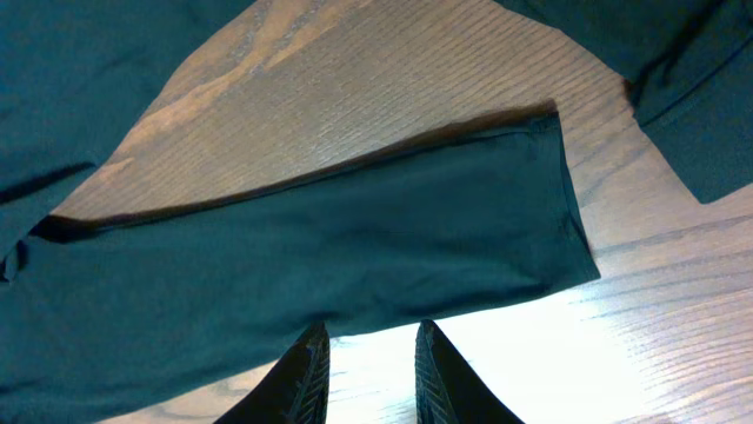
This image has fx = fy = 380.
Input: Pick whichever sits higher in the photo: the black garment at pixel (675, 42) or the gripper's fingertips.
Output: The black garment at pixel (675, 42).
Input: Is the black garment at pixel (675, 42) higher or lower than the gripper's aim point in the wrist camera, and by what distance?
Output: Up 6.9 centimetres.
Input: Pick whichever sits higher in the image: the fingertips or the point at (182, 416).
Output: The fingertips.
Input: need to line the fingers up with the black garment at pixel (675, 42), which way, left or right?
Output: Right.
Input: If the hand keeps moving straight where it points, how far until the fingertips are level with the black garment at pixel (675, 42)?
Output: About 14.4 centimetres.
